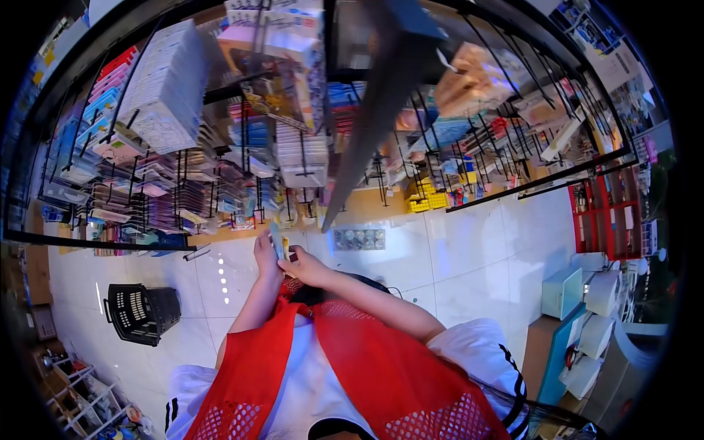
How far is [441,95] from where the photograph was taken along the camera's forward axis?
1.122 feet

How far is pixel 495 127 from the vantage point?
502 mm

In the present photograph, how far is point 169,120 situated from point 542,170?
1181mm

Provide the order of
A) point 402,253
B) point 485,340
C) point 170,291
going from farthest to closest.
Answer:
point 402,253, point 170,291, point 485,340

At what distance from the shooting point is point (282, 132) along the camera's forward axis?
1.321ft

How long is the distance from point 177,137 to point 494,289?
78.90 inches

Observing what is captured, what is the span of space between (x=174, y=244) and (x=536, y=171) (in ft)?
5.871

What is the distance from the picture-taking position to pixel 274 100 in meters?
0.332

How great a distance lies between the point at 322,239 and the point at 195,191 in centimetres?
77.4

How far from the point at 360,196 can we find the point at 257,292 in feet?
3.366

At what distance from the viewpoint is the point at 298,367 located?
0.703 ft

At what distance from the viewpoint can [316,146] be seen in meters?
0.413

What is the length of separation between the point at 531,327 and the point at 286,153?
2432mm

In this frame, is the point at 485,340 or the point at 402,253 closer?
the point at 485,340

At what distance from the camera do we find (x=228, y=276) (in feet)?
9.578

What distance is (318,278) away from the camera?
1.317ft

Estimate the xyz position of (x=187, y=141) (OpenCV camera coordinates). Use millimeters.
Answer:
(-216, -112, 257)

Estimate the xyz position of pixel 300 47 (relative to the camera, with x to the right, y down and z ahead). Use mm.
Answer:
(-42, -189, 193)

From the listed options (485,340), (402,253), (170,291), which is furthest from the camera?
(402,253)

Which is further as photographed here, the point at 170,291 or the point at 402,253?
the point at 402,253

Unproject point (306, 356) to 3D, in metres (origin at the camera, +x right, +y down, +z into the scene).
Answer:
(-0.039, 0.165, 0.236)

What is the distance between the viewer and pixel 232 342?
0.864 ft
